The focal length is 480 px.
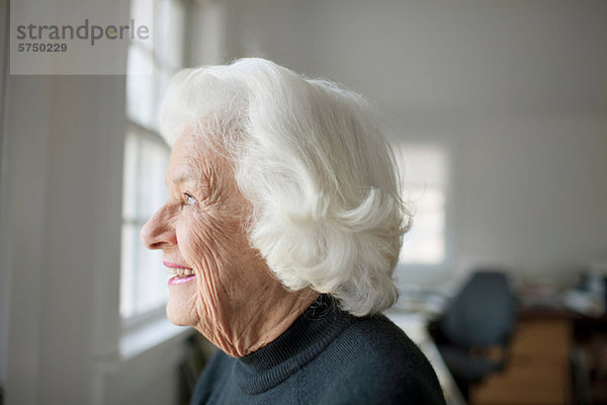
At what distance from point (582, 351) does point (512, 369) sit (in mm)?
661

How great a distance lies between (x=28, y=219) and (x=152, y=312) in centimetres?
112

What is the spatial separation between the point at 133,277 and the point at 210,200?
4.99 feet

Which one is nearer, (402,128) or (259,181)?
(259,181)

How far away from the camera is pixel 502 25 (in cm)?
461

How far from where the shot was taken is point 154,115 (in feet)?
7.47

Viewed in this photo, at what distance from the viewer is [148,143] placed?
2.23 metres

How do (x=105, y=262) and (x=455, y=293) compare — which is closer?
(x=105, y=262)

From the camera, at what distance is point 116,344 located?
1.68 meters

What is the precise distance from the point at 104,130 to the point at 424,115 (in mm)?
3707

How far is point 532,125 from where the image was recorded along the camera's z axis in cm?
463

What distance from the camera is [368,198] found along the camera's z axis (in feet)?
2.55

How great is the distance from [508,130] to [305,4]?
2345 mm

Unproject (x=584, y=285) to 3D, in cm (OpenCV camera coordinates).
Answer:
(250, 73, 425)

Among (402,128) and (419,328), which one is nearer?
(419,328)

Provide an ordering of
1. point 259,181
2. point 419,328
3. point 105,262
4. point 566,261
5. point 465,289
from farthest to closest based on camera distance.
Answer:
point 566,261 → point 465,289 → point 419,328 → point 105,262 → point 259,181

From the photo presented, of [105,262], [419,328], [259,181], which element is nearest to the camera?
[259,181]

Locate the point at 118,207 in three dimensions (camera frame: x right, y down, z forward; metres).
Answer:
(-0.65, 0.02, 1.67)

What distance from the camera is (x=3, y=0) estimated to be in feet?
3.95

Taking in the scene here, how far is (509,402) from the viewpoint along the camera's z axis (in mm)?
3932

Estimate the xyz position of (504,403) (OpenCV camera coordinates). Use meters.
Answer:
(1.65, 1.65, 3.94)

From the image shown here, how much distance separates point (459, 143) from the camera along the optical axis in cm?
468

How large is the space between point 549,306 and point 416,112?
212 centimetres
